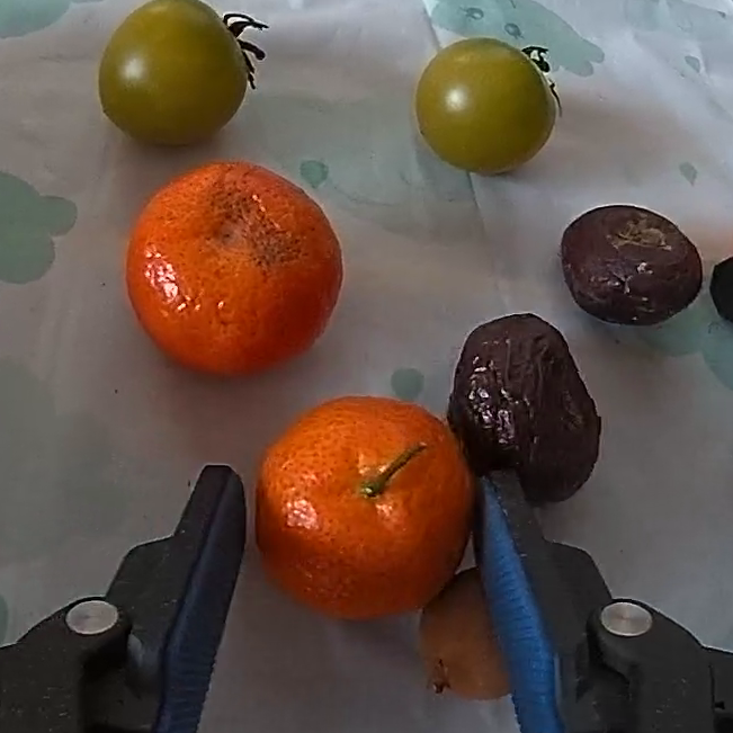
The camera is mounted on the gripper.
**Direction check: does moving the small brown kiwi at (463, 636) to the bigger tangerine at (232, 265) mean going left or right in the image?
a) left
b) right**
a

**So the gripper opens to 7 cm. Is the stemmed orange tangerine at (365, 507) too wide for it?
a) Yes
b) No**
b

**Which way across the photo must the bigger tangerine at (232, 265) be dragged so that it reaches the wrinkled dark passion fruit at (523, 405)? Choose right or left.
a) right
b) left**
a

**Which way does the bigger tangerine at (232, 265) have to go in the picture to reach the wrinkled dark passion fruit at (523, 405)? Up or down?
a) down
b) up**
a

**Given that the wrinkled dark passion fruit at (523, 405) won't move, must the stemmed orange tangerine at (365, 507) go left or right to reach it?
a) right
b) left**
a

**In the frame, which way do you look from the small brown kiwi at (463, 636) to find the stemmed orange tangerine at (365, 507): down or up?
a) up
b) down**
a

